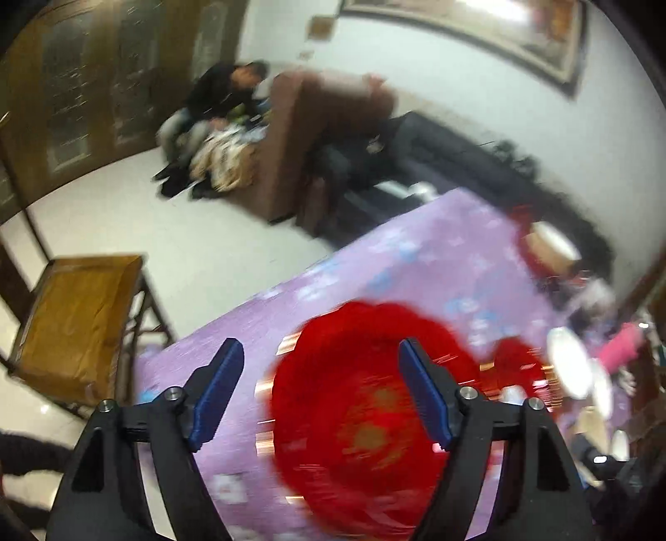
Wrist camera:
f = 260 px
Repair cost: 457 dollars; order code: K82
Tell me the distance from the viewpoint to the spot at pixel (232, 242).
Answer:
~4.5 ft.
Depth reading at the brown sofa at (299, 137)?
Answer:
~3.8 ft.
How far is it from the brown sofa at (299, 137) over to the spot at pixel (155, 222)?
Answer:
~3.3 ft.
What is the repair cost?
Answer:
The repair cost is 457 dollars.
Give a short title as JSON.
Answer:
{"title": "Gripper Over a Table in a Living Room"}
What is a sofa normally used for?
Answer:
A sofa is normally used for sitting or lounging on.
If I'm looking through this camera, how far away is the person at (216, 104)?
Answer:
~5.0 ft.
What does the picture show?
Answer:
A gripper is held over a table with a purple cloth and a big shiny red dish, in a room with sofas, a wooden chair and a seated person.
